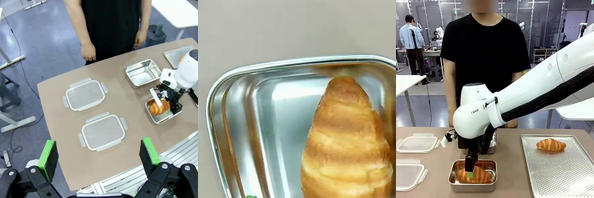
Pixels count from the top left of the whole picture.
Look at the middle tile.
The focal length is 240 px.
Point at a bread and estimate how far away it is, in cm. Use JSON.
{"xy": [346, 163], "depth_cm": 15.1}
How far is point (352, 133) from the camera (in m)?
0.152
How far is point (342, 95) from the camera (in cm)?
15.4
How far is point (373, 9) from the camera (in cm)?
15.8
